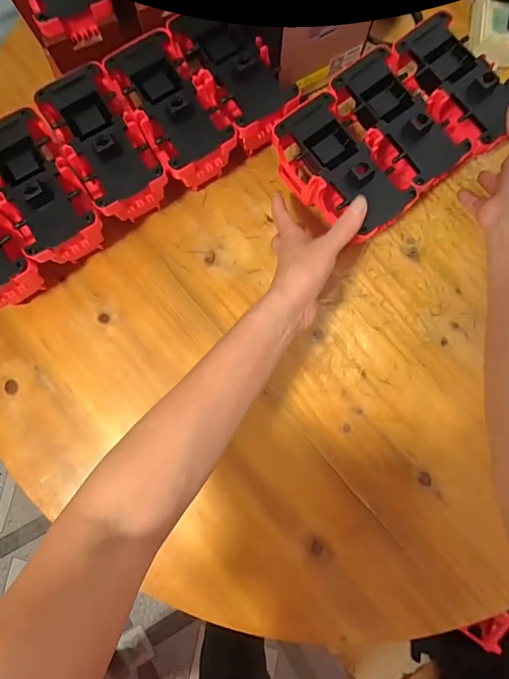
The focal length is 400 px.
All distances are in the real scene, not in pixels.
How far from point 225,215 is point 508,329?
33.1 centimetres

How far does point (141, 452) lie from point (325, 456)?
0.255 meters

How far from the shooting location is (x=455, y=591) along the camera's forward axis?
44.3 cm

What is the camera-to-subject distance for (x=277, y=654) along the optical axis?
1084 mm

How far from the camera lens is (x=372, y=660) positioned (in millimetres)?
601

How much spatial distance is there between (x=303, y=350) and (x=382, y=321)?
0.335 feet

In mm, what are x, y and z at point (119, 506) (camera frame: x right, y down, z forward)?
(-83, 103, 246)

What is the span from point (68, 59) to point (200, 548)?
56.9 cm

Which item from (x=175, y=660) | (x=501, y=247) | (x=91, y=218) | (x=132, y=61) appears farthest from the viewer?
(x=175, y=660)

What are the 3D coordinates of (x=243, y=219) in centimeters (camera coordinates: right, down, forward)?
(-1.4, -14.8, 49.4)

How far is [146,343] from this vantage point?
0.474 m

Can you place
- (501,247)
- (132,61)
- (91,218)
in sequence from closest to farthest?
1. (501,247)
2. (91,218)
3. (132,61)

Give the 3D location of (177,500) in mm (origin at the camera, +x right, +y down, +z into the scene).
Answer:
(-52, 109, 271)

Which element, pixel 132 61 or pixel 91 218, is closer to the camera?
pixel 91 218

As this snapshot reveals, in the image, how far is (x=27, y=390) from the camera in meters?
0.465

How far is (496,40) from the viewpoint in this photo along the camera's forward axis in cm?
48.8

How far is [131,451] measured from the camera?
10.38 inches

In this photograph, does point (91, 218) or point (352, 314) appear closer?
point (91, 218)

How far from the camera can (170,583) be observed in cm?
43.7

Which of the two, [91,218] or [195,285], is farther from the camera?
[195,285]

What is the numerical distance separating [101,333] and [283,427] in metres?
0.241

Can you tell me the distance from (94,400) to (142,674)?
1018mm

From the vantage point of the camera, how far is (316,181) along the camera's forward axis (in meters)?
0.415
